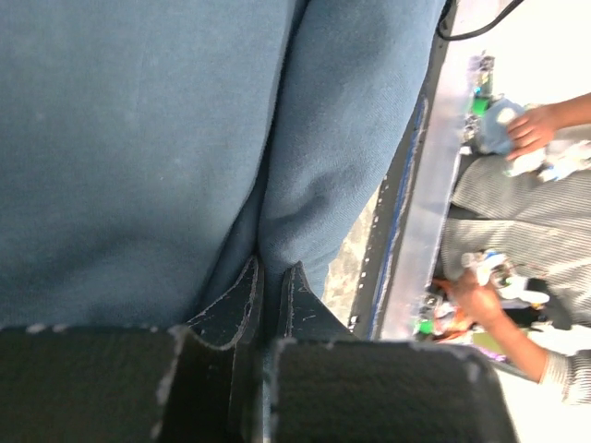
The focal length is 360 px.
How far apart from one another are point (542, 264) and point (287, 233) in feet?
2.929

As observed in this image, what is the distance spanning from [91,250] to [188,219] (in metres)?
0.032

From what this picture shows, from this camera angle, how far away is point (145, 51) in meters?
0.089

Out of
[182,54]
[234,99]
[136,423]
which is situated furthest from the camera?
[234,99]

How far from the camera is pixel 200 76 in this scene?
10.6 centimetres

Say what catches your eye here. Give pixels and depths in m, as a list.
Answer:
- t-shirt [138,138]: 0.095 m

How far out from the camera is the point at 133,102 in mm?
90

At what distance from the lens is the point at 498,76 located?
857mm

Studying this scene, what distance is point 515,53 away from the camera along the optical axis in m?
0.866

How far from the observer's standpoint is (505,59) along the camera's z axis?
2.857ft

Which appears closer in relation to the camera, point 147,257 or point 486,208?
point 147,257

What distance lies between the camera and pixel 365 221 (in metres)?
0.306

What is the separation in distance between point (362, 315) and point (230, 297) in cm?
28.5

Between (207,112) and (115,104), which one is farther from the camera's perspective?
(207,112)

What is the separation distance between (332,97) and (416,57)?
0.037 meters

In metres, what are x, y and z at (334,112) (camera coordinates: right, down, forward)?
(0.014, -0.039, 0.127)

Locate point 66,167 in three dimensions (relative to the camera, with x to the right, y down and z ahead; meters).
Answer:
(-0.052, -0.013, 0.081)

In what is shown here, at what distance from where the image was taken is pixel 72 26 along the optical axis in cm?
7.4
